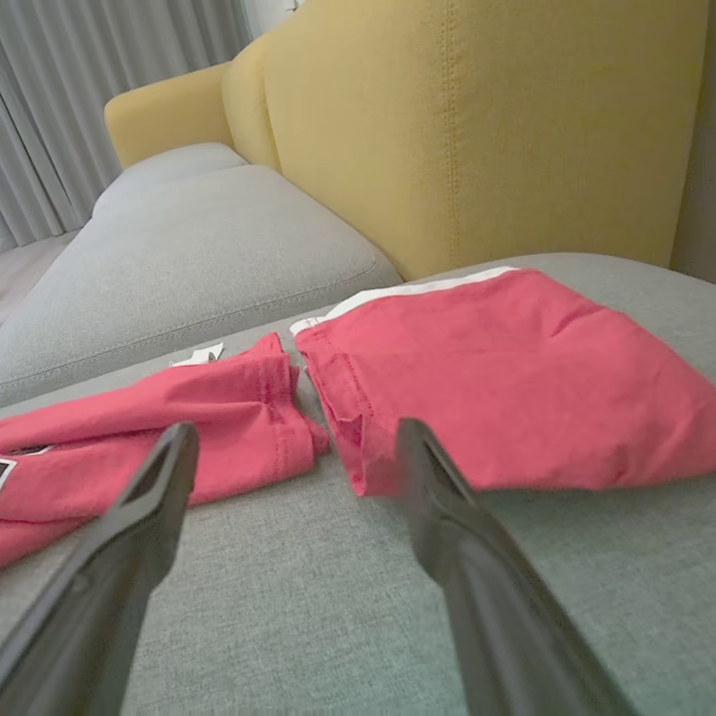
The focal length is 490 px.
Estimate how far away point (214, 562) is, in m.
0.201
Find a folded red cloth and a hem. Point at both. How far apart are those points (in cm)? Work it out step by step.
Folded red cloth: pixel (527, 378), depth ≈ 20.7 cm
Hem: pixel (280, 398), depth ≈ 25.5 cm
Difference in the image plane ≈ 10.6 cm
Depth difference = 25.5 - 20.7 = 4.8 cm
Straight-line distance = √(difference in the image plane² + depth difference²) = √(10.6² + 4.8²) = 11.6 cm
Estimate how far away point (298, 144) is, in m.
1.092
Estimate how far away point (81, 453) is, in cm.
23.6
